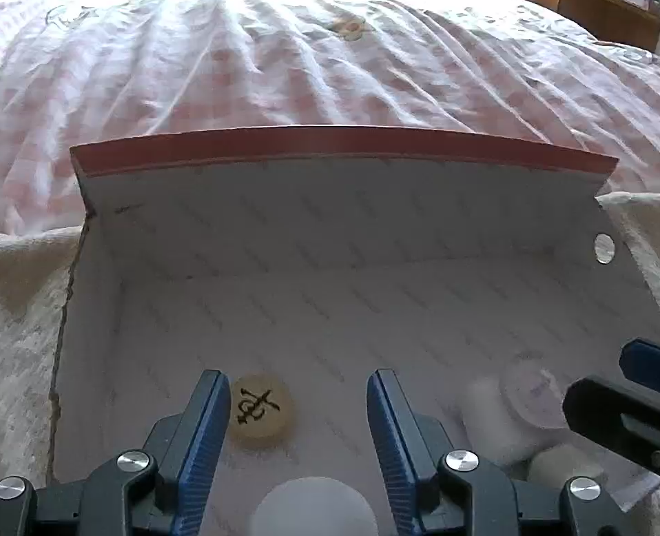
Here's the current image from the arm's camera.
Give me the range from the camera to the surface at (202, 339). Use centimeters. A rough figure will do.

20

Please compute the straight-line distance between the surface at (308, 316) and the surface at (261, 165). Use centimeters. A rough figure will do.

8

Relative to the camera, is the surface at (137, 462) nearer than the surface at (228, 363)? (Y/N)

Y

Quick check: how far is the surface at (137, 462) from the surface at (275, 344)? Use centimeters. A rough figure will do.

13

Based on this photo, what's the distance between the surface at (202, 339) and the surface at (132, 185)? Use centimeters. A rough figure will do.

8

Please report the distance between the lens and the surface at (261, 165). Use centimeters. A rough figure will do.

17

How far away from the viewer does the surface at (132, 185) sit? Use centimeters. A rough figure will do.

16

